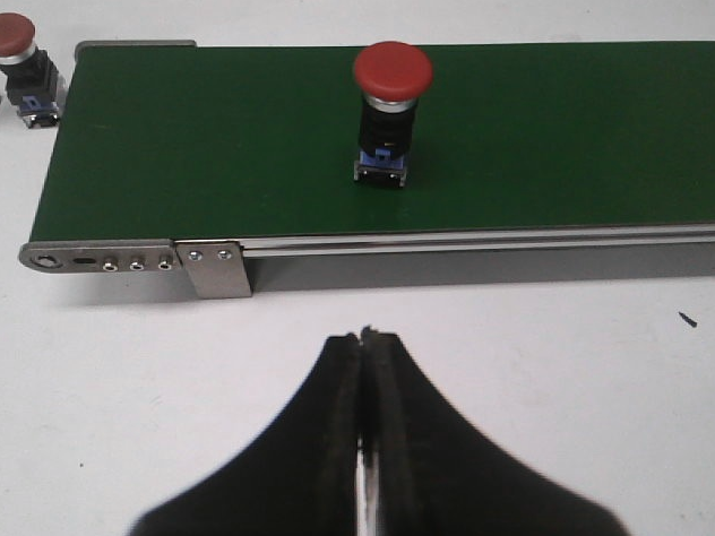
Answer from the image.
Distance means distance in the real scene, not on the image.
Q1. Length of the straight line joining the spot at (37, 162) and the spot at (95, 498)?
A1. approximately 0.243 m

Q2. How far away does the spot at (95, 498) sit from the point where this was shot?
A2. approximately 0.308 m

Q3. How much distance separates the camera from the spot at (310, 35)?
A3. approximately 0.482 m

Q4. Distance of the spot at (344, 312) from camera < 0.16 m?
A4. no

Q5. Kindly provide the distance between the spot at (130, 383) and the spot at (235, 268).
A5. approximately 0.094 m

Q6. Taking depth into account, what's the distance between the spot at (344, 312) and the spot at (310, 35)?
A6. approximately 0.261 m

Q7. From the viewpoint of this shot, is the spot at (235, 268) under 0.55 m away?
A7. yes

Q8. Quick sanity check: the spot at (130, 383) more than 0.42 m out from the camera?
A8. no

